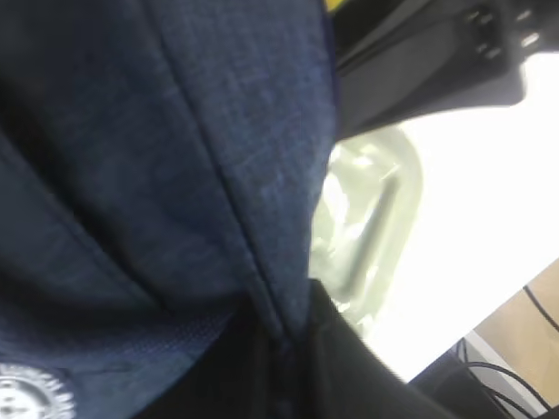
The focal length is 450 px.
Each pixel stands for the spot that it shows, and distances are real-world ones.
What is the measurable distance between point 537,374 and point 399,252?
149.0 cm

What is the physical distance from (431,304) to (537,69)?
0.704ft

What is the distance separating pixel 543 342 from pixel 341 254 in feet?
4.87

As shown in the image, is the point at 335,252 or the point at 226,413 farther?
the point at 335,252

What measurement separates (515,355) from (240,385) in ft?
5.51

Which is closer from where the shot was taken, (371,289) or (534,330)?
(371,289)

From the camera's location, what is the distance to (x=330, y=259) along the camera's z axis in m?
0.35

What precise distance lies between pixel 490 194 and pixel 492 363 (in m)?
0.31

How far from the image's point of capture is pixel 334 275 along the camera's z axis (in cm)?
34.9

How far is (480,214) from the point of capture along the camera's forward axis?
378 millimetres

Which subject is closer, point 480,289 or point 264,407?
point 264,407

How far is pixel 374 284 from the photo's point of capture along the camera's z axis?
1.182 feet

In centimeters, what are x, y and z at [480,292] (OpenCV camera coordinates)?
(17.1, 7.0, 38.8)

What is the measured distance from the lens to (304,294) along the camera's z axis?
10.5 centimetres

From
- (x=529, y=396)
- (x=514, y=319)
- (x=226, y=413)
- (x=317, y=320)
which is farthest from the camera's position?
(x=514, y=319)

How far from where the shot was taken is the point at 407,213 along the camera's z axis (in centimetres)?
35.9

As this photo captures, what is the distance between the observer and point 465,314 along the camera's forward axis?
0.39m

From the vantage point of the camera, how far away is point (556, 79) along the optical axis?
1.250 ft

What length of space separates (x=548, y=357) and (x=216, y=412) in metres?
1.79

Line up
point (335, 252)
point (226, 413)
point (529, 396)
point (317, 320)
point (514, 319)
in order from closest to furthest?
1. point (226, 413)
2. point (317, 320)
3. point (335, 252)
4. point (529, 396)
5. point (514, 319)

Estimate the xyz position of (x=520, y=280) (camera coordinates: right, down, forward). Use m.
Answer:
(0.210, 0.062, 0.398)

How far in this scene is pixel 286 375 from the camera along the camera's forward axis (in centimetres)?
8.8

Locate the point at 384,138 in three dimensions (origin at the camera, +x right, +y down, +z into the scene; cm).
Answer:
(8.0, -5.5, 34.3)
